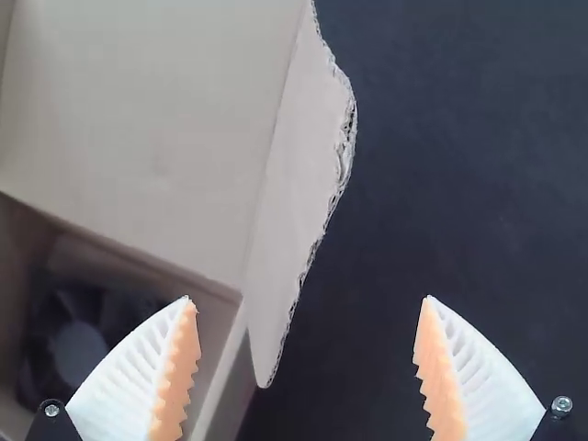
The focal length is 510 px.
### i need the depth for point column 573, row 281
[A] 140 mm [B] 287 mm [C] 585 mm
[B]

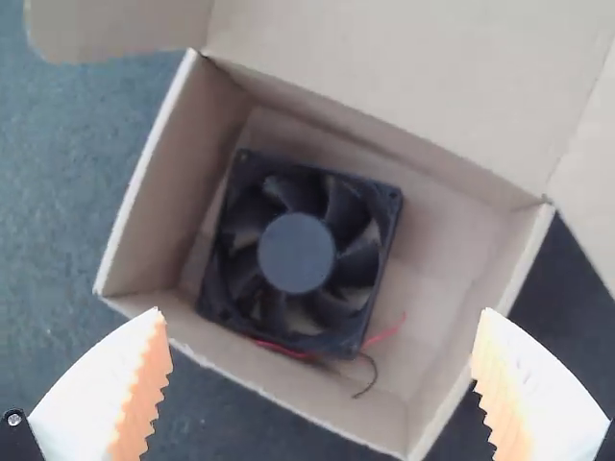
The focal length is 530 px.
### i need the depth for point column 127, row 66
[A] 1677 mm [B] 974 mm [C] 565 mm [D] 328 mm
[D]

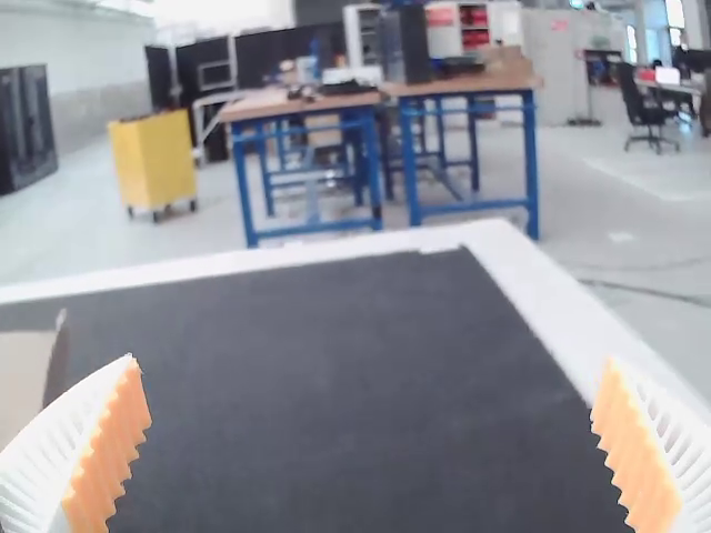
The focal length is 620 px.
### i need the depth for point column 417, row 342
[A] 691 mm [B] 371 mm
[A]

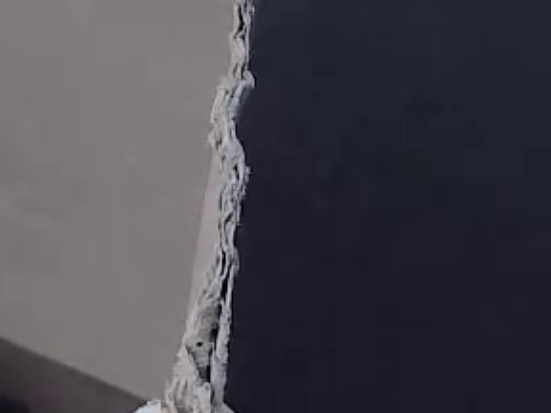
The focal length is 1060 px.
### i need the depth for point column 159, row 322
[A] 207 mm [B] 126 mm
[A]

